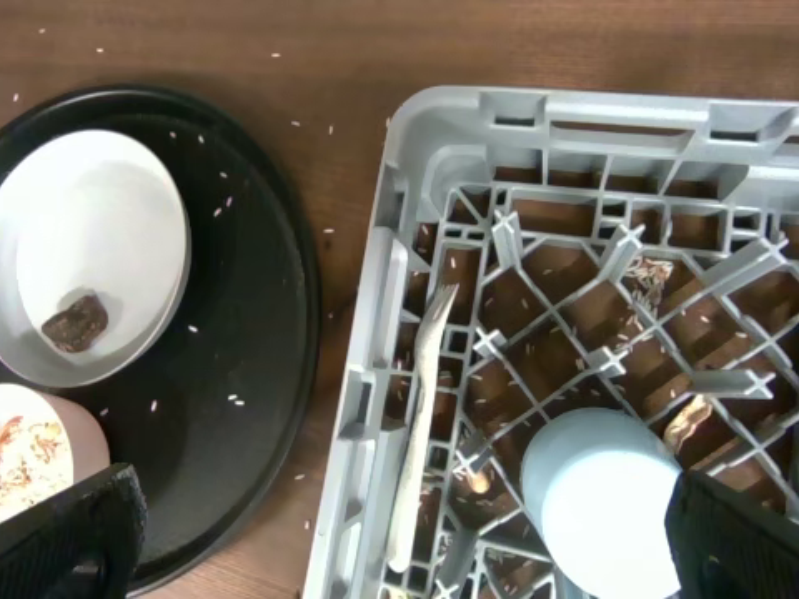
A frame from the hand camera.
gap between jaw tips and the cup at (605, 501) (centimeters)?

13.7

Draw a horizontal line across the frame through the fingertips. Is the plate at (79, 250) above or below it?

above

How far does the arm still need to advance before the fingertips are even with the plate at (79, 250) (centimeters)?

31.0

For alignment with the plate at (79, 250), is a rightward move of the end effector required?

no

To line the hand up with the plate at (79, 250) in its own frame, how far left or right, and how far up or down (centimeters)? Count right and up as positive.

(-24.3, -6.5)

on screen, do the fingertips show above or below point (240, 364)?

below

